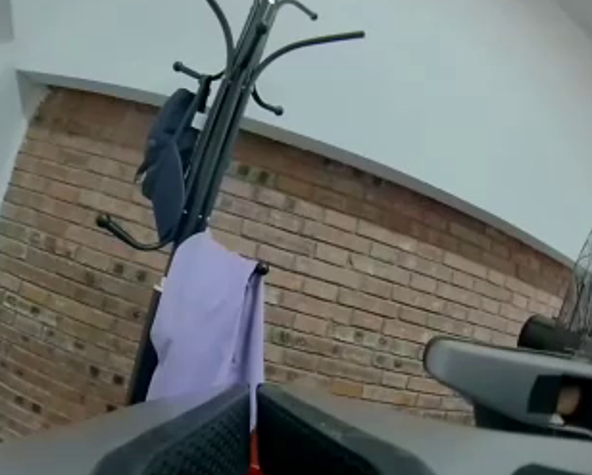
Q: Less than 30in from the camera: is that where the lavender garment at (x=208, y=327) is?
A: yes
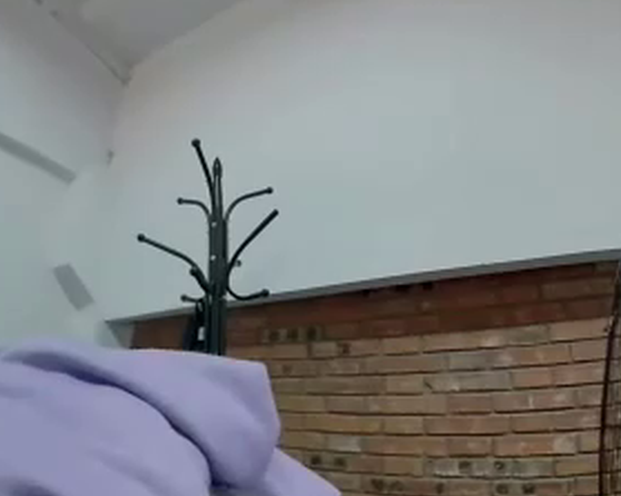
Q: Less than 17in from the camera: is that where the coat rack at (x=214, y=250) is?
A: no
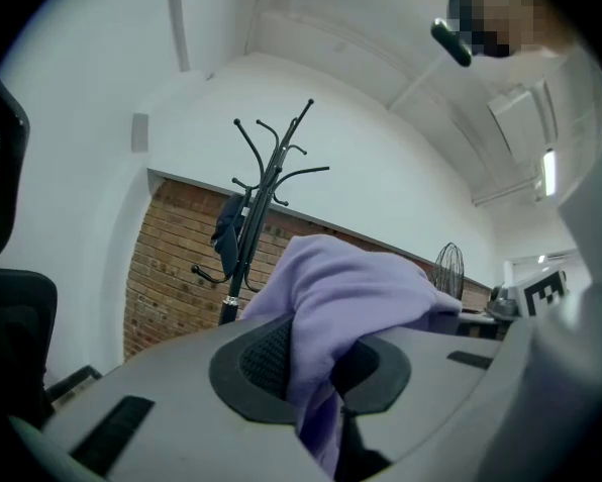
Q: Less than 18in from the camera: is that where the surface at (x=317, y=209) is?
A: no
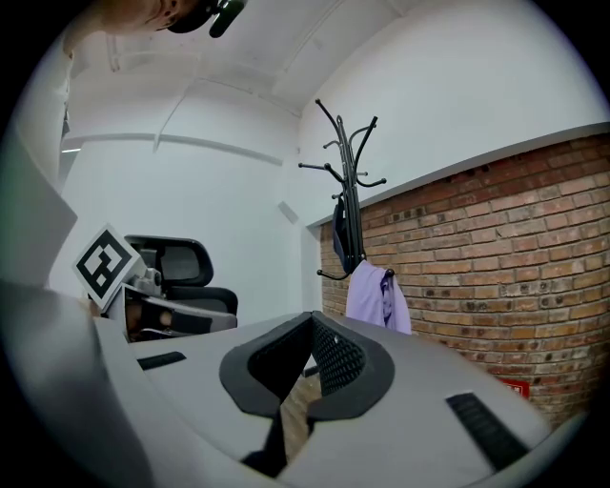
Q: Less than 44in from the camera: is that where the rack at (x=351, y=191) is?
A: yes
